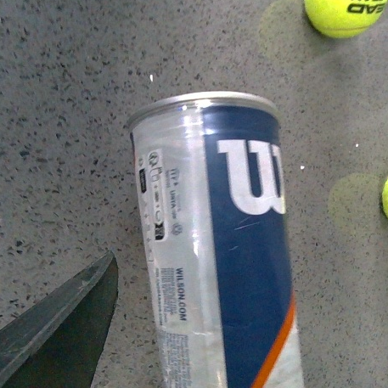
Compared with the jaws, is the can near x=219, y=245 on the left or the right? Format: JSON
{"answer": "left"}
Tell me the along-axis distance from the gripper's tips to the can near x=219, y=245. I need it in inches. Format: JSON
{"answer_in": 0.6}
